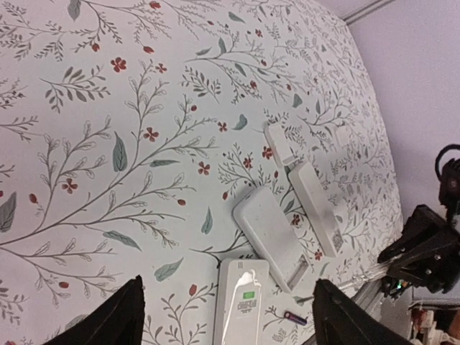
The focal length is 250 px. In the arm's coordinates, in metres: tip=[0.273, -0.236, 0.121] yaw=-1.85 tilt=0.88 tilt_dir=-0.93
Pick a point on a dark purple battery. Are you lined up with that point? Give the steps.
Dark purple battery: pixel (291, 316)
Going straight down, the gripper lands at: (142, 256)
Gap right in the image ≈ 0.187 m
Gap up in the image ≈ -0.097 m
Image right, in the arm's axes = (cos(yaw), sin(yaw)) = (cos(-1.85), sin(-1.85)) = (-0.276, -0.961)
Image up, in the arm's axes = (-sin(yaw), cos(yaw)) = (0.961, -0.276)
Move = gap right × image right + gap up × image up = 0.187 × (-0.276, -0.961) + (-0.097) × (0.961, -0.276) = (-0.145, -0.153) m
Goal = tip + move = (0.273, -0.236) + (-0.145, -0.153) = (0.128, -0.389) m
Length of the move = √((-0.145)² + (-0.153)²) = 0.211 m
Lined up (within 0.02 m)? 0.211 ≥ 0.02, so no
